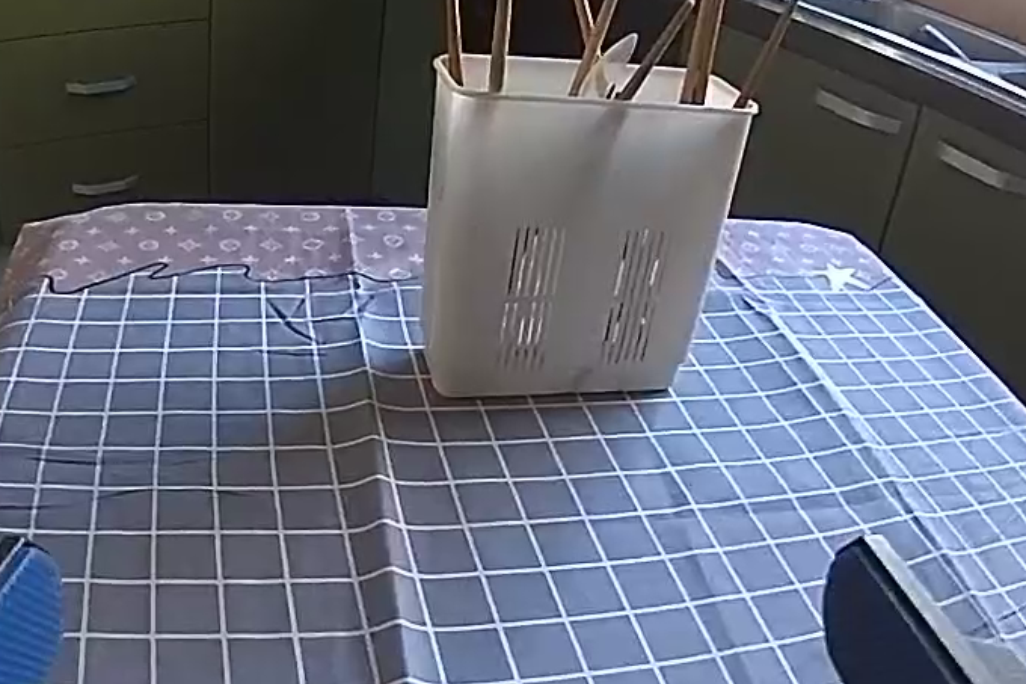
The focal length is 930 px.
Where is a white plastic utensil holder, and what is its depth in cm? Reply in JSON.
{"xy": [586, 239], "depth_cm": 42.0}
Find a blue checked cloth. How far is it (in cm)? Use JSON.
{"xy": [450, 663], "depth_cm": 31.5}
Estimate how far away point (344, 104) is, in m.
2.074
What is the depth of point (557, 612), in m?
0.342
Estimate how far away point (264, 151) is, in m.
2.026
